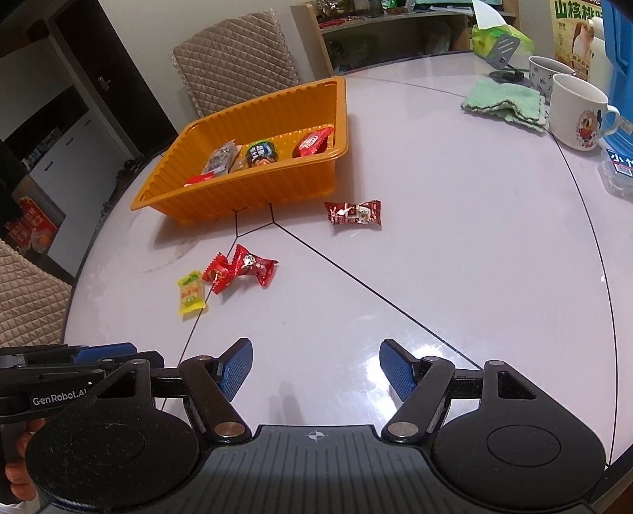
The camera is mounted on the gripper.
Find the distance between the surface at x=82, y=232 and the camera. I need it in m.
1.801 metres
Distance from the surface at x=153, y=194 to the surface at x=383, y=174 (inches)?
11.6 inches
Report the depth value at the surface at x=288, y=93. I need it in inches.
14.8 inches
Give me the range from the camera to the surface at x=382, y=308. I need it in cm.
22.8 centimetres
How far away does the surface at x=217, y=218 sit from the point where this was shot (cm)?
35.3 centimetres
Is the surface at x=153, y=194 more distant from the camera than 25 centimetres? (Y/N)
Y
